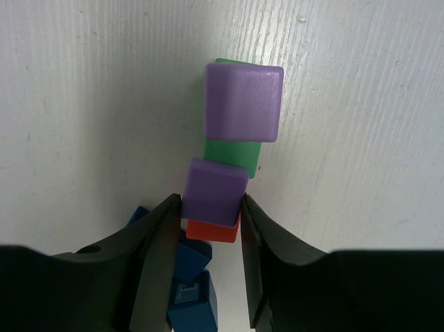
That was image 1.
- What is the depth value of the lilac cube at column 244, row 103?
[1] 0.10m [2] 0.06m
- [1] 0.10m
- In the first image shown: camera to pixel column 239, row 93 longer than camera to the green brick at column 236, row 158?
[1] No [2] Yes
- [1] No
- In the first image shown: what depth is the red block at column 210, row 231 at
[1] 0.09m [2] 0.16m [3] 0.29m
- [2] 0.16m
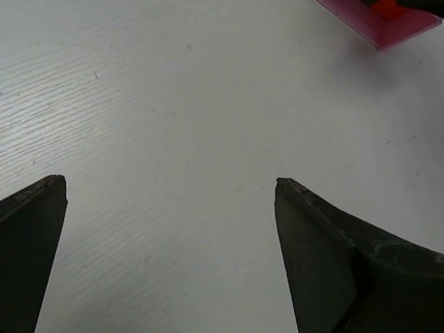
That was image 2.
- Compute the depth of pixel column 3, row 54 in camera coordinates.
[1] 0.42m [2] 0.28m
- [2] 0.28m
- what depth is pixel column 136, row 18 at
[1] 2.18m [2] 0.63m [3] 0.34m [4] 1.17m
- [3] 0.34m
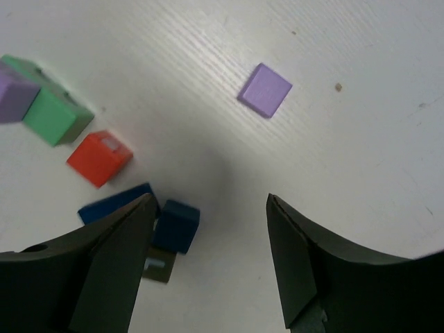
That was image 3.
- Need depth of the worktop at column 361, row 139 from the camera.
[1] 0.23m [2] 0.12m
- [1] 0.23m
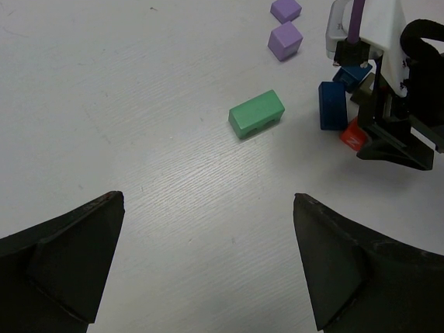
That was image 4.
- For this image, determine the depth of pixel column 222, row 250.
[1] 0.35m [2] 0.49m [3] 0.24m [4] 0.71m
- [1] 0.35m
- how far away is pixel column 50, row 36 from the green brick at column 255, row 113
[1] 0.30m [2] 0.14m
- [1] 0.30m
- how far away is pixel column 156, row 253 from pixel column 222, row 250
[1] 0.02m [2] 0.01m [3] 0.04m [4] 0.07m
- [4] 0.07m
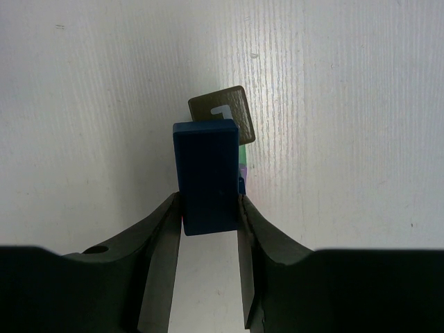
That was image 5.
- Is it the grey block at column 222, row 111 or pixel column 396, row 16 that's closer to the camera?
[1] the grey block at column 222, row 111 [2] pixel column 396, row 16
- [1] the grey block at column 222, row 111
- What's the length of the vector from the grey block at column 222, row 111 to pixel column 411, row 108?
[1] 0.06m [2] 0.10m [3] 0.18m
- [3] 0.18m
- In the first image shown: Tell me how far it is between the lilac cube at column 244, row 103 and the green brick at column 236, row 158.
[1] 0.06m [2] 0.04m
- [2] 0.04m
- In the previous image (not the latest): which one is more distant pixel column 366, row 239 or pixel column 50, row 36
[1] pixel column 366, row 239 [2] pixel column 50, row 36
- [2] pixel column 50, row 36
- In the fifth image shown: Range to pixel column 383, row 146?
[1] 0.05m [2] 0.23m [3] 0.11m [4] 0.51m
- [2] 0.23m
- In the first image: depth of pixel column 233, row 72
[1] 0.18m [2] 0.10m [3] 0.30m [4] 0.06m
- [2] 0.10m
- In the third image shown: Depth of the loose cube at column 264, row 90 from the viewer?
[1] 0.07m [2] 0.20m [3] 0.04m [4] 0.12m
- [2] 0.20m
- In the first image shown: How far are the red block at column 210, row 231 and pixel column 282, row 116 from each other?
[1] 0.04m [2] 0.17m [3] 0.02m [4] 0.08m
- [4] 0.08m
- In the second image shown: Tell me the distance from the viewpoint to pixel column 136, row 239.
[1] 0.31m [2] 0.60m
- [1] 0.31m
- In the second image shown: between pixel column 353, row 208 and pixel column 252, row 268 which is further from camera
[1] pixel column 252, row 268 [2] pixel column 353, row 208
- [2] pixel column 353, row 208
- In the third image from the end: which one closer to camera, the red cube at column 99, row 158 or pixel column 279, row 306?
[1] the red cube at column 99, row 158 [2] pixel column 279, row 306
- [1] the red cube at column 99, row 158
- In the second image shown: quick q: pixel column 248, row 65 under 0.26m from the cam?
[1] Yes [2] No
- [2] No
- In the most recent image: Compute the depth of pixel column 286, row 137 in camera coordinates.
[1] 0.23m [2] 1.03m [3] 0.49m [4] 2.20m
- [1] 0.23m
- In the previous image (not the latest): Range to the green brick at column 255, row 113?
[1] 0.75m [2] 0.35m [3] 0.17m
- [2] 0.35m
